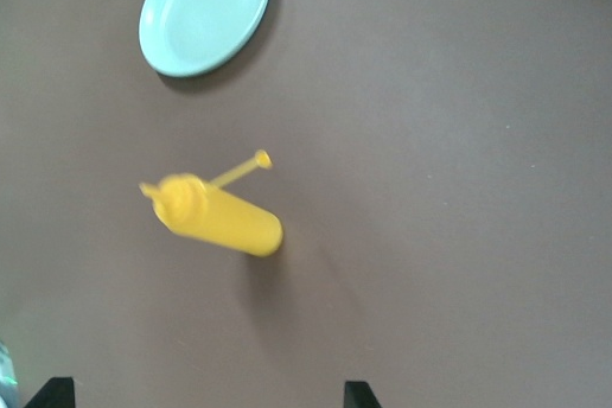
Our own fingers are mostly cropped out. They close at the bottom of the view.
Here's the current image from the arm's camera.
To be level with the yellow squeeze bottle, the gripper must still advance 19.2 cm.
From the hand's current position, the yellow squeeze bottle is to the left.
